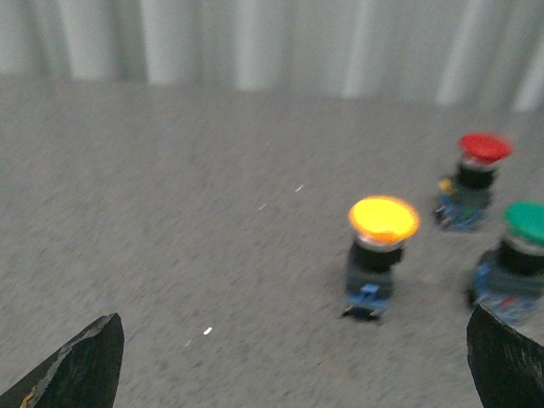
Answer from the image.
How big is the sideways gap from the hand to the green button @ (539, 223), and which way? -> 15.8 cm right.
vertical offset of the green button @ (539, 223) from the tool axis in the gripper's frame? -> 4.4 cm down.
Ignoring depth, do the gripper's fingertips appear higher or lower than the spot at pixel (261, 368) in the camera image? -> Higher.
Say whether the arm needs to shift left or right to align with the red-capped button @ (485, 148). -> Right.
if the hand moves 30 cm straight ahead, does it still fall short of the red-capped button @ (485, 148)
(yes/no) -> No.
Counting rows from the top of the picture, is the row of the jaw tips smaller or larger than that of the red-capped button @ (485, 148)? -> Larger.
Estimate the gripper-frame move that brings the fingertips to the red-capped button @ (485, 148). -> 17.1 cm right, 3.1 cm down and 22.9 cm forward.
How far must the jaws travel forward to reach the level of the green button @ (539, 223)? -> Approx. 13.2 cm.
